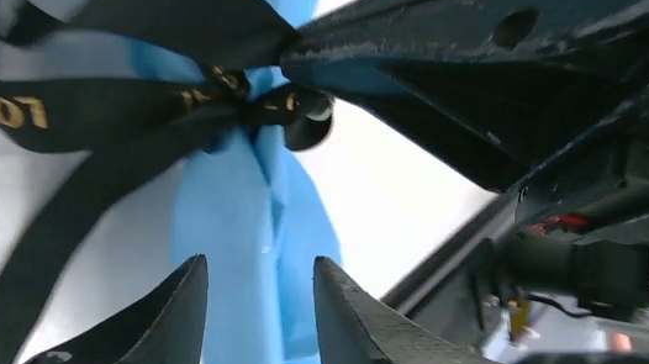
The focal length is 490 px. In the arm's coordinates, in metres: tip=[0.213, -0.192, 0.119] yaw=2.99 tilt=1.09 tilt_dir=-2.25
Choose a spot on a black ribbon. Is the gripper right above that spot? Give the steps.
Black ribbon: pixel (167, 0)
Where the gripper would land: (103, 247)
Error right in the image ≈ -0.026 m, after correcting for the viewing angle (in raw pixels, the point is right of the landing spot)
Error up in the image ≈ 0.078 m
Image right, in the arm's axes = (cos(yaw), sin(yaw)) = (cos(2.99), sin(2.99)) = (-0.989, 0.151)
Image up, in the arm's axes = (-sin(yaw), cos(yaw)) = (-0.151, -0.989)
Move = error right · image right + error up · image up = -0.026 · (-0.989, 0.151) + 0.078 · (-0.151, -0.989) = (0.014, -0.081) m
Goal = tip + move = (0.213, -0.192) + (0.014, -0.081) = (0.227, -0.273) m
Length of the move = √(0.014² + (-0.081)²) = 0.082 m
Lined up (within 0.02 m)? 0.082 ≥ 0.02, so no
